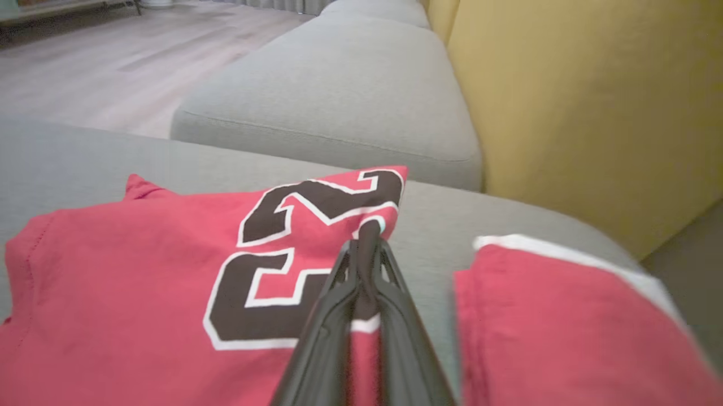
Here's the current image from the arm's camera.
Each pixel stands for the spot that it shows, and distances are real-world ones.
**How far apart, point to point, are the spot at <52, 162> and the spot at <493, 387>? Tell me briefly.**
Around 38.7 centimeters, point to point.

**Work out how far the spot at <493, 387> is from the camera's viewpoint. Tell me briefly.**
Roughly 13.4 centimeters.

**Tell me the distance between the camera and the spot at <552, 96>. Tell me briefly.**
It's about 35.9 centimeters away.

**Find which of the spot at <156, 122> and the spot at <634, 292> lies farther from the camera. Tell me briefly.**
The spot at <156, 122> is farther.

